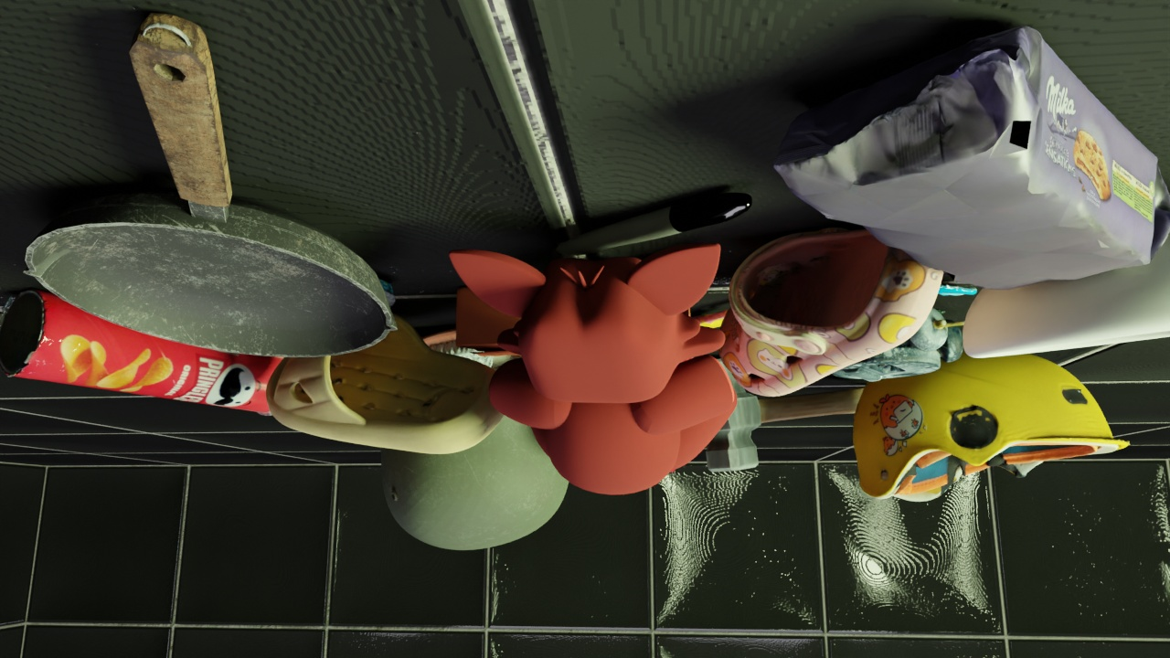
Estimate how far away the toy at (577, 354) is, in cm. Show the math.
Edge pixels: (459, 338), (725, 338)
Physical size ≈ 16.9 cm
Size in the image = 725 - 459 = 266 px
Focal length ≈ 840 px
Depth = focal length * physical size / size in the image = 840 * 16.9 / 266 = 53.4 cm
